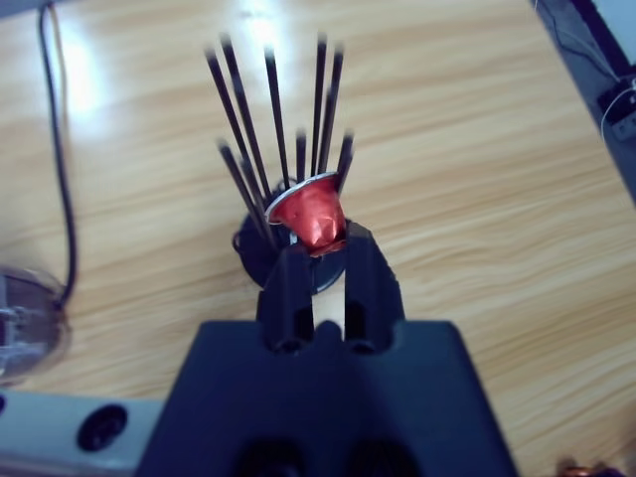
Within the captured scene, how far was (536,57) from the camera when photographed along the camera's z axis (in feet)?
1.210

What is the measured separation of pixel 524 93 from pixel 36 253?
1.830 ft

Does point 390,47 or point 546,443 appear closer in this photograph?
point 546,443

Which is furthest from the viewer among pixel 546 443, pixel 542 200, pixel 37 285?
pixel 542 200

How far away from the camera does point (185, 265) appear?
0.929 feet

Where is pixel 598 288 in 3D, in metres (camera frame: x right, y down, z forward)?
(0.298, 0.039, 0.318)

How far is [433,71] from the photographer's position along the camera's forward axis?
0.350 meters

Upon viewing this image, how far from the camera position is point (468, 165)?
1.090 ft

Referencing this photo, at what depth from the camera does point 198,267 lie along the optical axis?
0.284 m

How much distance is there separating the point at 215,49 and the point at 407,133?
0.777 feet

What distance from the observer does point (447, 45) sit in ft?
1.179

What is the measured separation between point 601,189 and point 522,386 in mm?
251

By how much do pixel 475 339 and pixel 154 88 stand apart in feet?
1.396

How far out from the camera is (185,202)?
295mm

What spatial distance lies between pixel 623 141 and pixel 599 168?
1.346 m

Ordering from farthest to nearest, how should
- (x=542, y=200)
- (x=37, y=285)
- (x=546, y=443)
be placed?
(x=542, y=200), (x=546, y=443), (x=37, y=285)

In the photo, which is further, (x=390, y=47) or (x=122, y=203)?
(x=390, y=47)

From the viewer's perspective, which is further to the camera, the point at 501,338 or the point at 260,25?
the point at 260,25

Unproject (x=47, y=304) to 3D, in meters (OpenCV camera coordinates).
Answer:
(-0.234, 0.044, 0.243)

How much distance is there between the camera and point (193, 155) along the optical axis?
1.000ft

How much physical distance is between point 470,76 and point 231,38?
285mm

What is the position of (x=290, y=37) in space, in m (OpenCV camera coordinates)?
(-0.042, -0.251, 0.342)

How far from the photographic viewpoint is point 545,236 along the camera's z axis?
0.324 m
